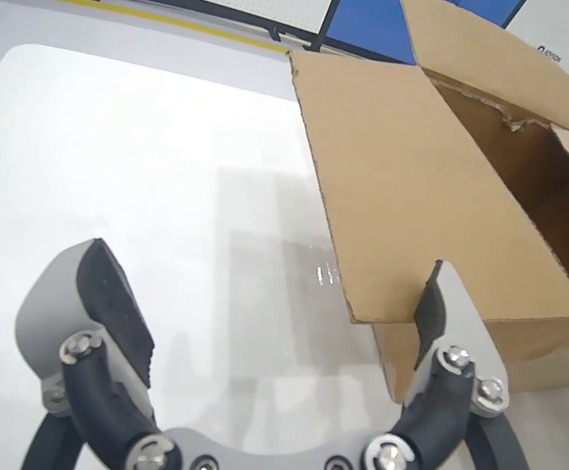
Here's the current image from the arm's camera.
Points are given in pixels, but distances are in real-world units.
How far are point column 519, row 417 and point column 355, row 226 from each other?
11.4 inches

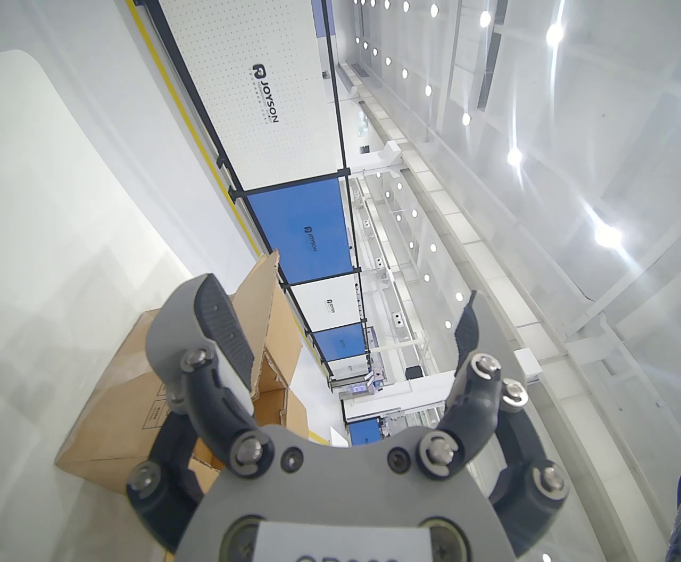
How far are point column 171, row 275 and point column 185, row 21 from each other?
81.5 inches

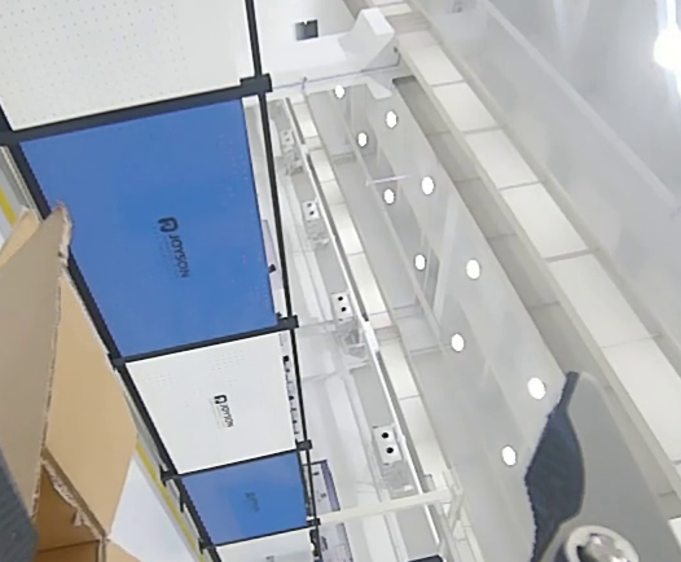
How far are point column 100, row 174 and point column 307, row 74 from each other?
329.1 inches

